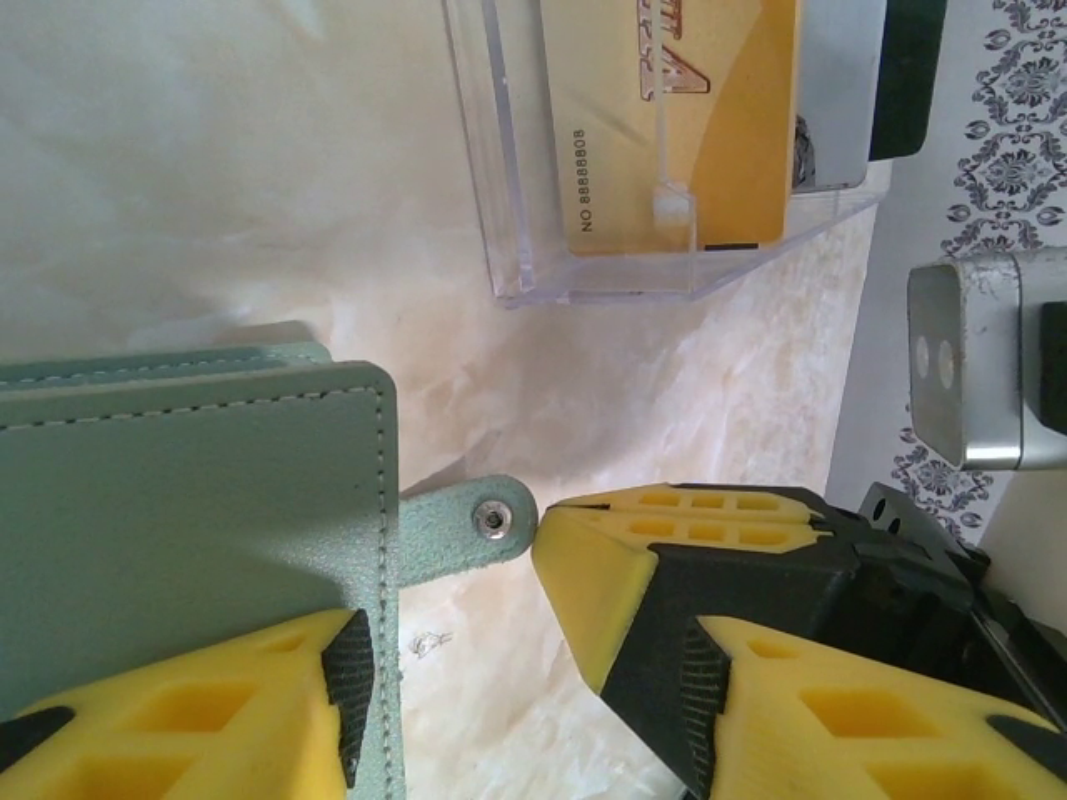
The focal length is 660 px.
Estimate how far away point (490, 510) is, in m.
0.162
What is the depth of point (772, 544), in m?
0.138
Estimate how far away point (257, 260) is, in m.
0.115
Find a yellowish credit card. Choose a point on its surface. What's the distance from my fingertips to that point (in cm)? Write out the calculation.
Where the fingertips would meet: at (528, 644), depth ≈ 9.4 cm
Yellowish credit card: at (717, 145), depth ≈ 15.0 cm
Ahead = object depth − fingertip depth = 15.0 − 9.4 = 5.6 cm
Right of the fingertips ≈ 4.4 cm
Down from the fingertips ≈ -9.4 cm
Total distance = √(ahead² + right² + down²) = √(5.6² + 4.4² + (-9.4)²) = 11.8 cm
